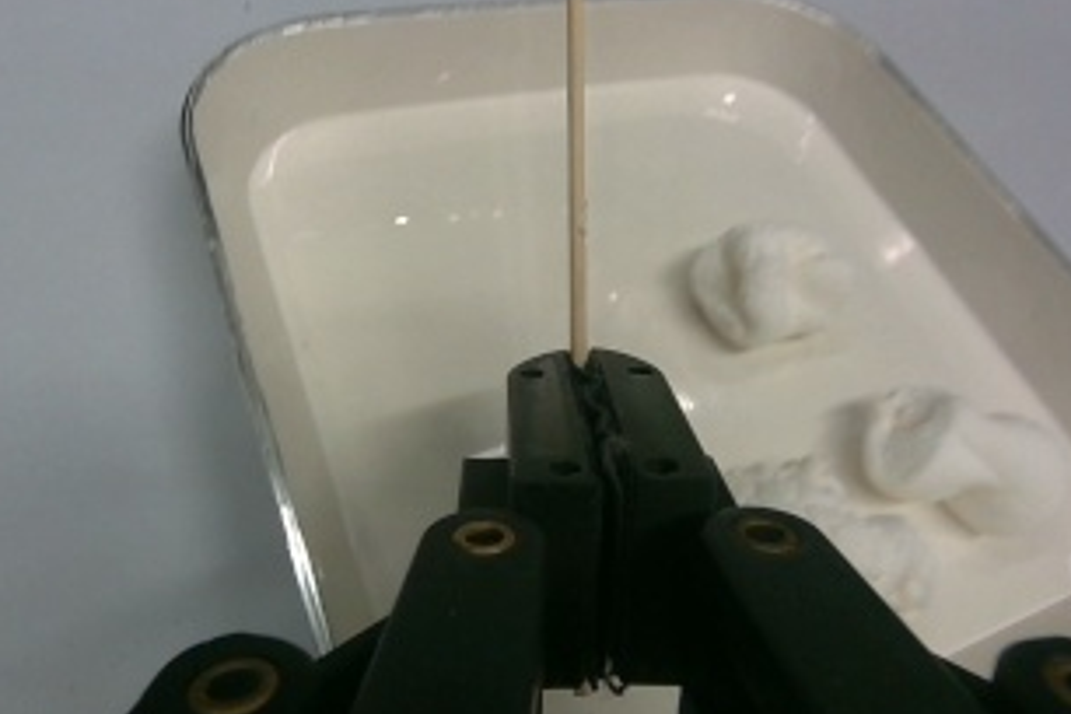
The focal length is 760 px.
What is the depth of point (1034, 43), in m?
0.222
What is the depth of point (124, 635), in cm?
10.2
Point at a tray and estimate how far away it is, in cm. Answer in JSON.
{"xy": [376, 120], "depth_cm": 15.7}
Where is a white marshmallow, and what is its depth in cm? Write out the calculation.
Pixel: (768, 278)
Opposite edges: (693, 298), (846, 263)
Apparent size = √((846 - 693)² + (298 - 263)²) = 157 px
Physical size ≈ 2.7 cm
Distance = focal length × physical size / apparent size = 760 × 2.7 / 157 = 13.1 cm
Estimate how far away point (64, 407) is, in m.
0.117
